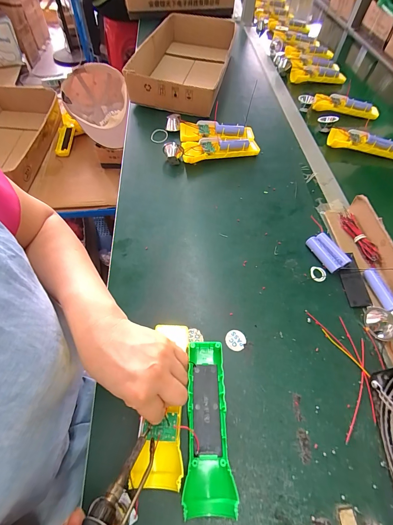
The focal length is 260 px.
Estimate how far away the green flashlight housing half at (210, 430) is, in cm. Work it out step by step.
Edge pixels: (210, 341), (209, 517)
Physical size ~ 19.6 cm
Apparent size = sqrt((210 - 209)**2 + (517 - 341)**2) = 176 px
Distance = focal length * physical size / apparent size = 260 * 19.6 / 176 = 29.0 cm
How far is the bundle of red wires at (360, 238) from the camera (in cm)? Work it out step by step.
Edge pixels: (342, 213), (380, 265)
Physical size ~ 10.5 cm
Apparent size = sqrt((380 - 342)**2 + (265 - 213)**2) = 64 px
Distance = focal length * physical size / apparent size = 260 * 10.5 / 64 = 42.7 cm
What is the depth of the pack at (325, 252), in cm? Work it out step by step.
Edge pixels: (311, 236), (342, 268)
Physical size ~ 7.1 cm
Apparent size = sqrt((342 - 311)**2 + (268 - 236)**2) = 45 px
Distance = focal length * physical size / apparent size = 260 * 7.1 / 45 = 41.0 cm
